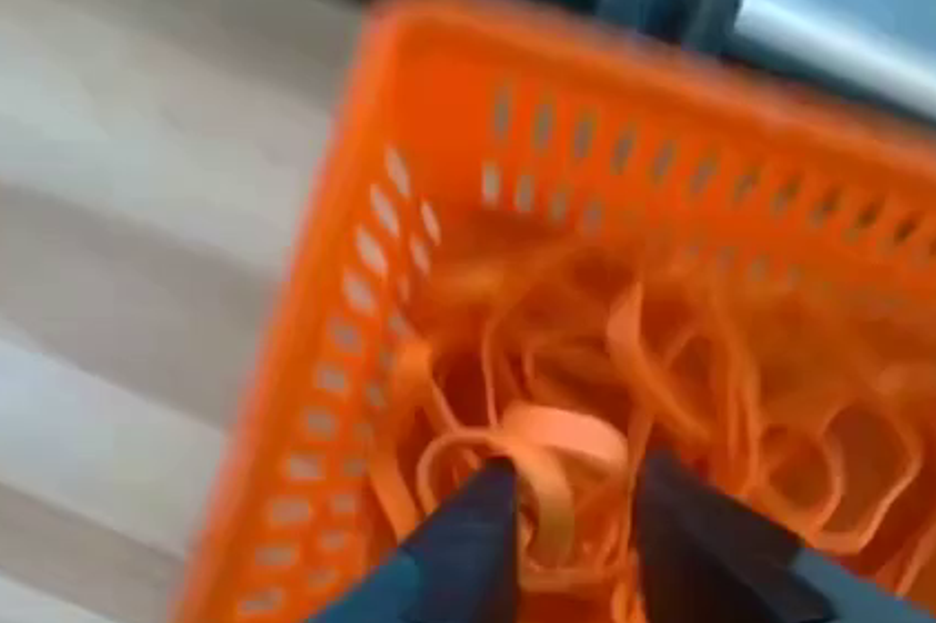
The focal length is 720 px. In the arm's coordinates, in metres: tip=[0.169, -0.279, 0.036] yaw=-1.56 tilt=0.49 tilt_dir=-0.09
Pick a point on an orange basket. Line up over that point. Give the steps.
Orange basket: pixel (531, 118)
Spot straight below the gripper: (578, 483)
Error right in the picture ≈ -0.008 m
Error up in the picture ≈ 0.059 m
Picture right, in the arm's axes = (cos(yaw), sin(yaw)) = (cos(-1.56), sin(-1.56)) = (0.011, -1.000)
Picture up, in the arm's axes = (-sin(yaw), cos(yaw)) = (1.000, 0.011)
Move = error right × picture right + error up × picture up = -0.008 × (0.011, -1.000) + 0.059 × (1.000, 0.011) = (0.059, 0.009) m
Target = tip + move = (0.169, -0.279) + (0.059, 0.009) = (0.228, -0.270) m
Length of the move = √(0.059² + 0.009²) = 0.060 m
Already lined up (within 0.02 m)? 0.060 ≥ 0.02, so no
